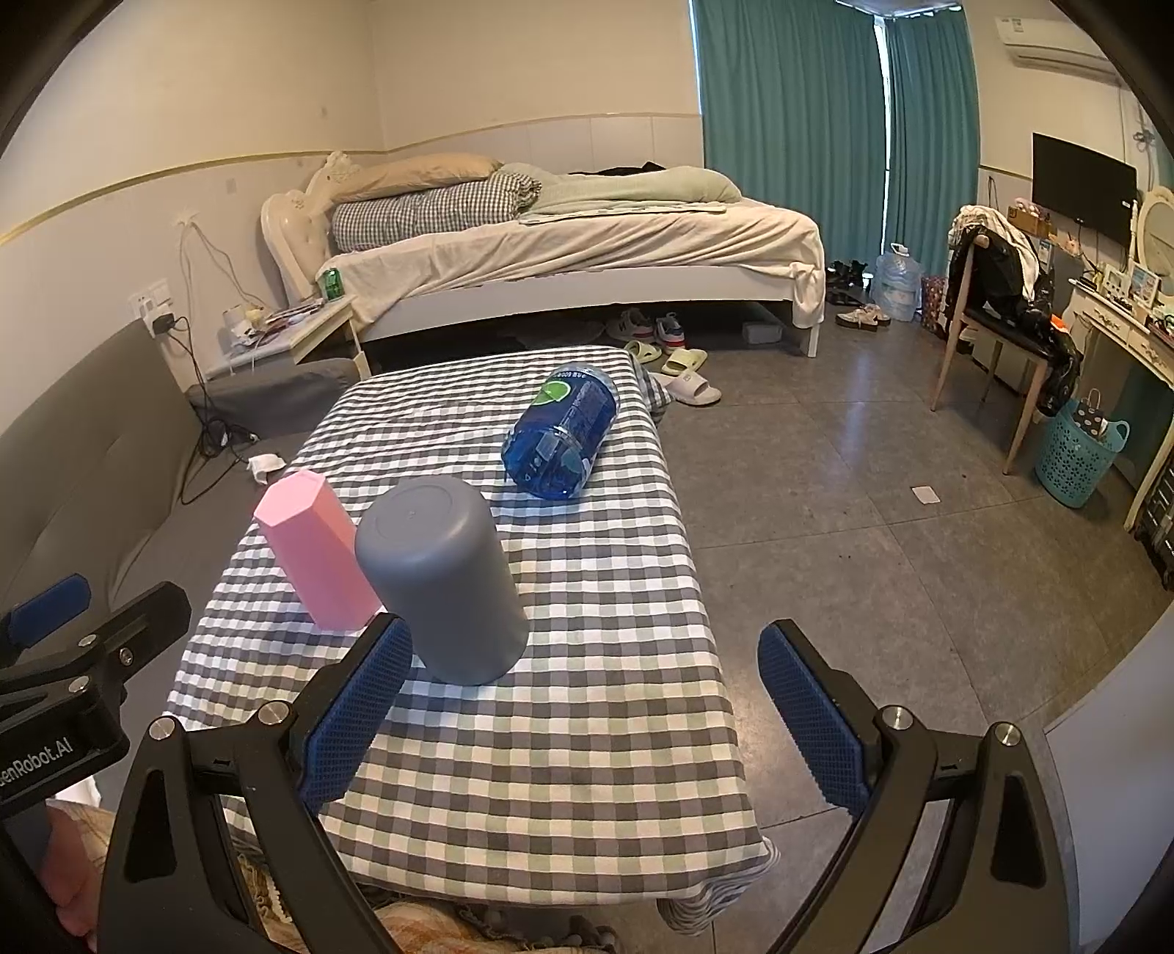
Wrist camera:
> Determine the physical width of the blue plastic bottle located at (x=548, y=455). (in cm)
I'd say 6.1 centimeters.
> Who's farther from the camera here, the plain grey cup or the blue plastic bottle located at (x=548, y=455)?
That would be the blue plastic bottle.
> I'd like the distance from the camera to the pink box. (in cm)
Close to 22.8 centimeters.
